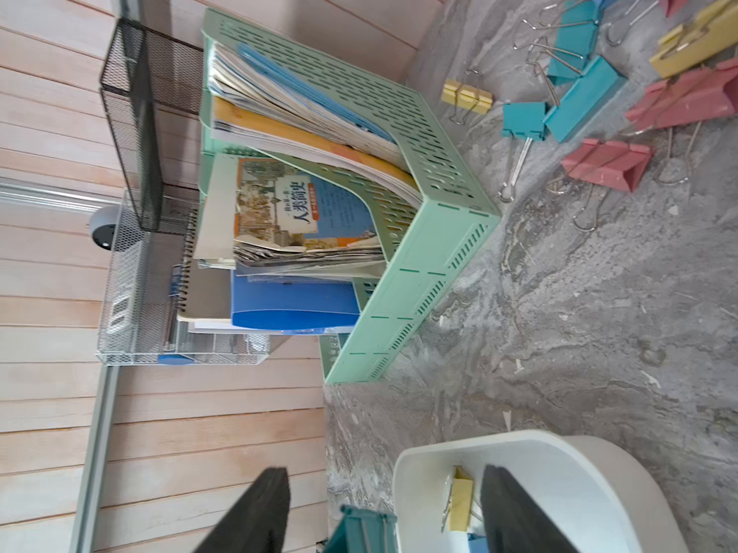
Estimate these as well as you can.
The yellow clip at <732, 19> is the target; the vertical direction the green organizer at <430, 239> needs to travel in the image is up.
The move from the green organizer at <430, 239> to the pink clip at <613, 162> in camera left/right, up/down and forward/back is 11.1 cm right, 3.3 cm up and 9.9 cm back.
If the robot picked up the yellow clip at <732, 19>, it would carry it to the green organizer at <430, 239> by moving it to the left in the frame.
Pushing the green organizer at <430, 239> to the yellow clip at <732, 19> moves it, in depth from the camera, closer
